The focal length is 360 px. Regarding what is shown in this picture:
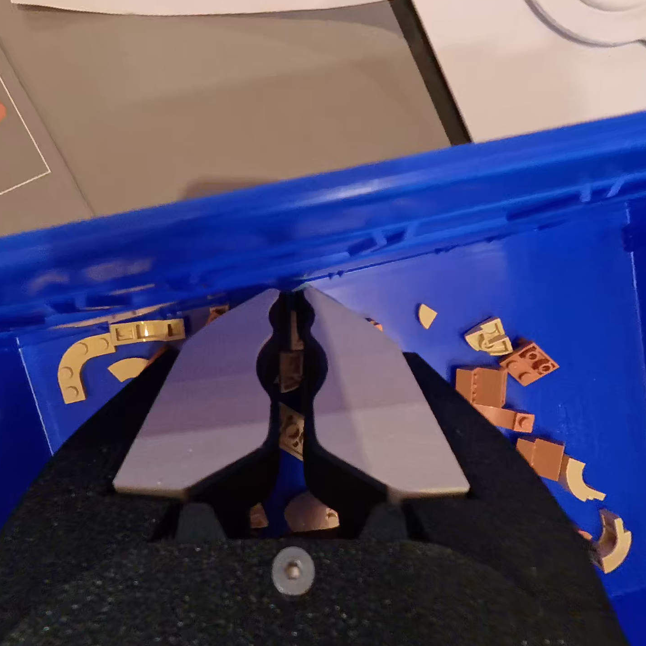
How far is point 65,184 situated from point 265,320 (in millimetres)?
103

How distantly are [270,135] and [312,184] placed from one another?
0.12 meters

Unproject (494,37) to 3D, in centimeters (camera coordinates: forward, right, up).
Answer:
(15.6, 6.9, 11.7)

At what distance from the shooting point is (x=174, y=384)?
82 mm

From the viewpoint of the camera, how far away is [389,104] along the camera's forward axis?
15.4cm

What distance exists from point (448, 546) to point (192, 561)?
38mm

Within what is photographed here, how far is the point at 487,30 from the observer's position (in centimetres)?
15.5

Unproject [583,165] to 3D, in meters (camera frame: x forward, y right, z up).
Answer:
(0.062, 0.041, 0.025)

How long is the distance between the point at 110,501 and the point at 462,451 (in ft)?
0.21

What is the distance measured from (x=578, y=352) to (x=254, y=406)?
160 millimetres

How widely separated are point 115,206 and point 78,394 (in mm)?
76

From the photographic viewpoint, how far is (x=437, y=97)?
0.16 meters

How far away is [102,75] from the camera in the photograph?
133 millimetres

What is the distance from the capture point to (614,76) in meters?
0.17

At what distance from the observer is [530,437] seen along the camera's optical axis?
17.2cm

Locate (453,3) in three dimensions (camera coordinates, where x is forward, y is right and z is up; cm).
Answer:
(15.1, 5.2, 12.9)

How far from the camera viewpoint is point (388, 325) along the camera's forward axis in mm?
158

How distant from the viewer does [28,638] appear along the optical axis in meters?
0.04
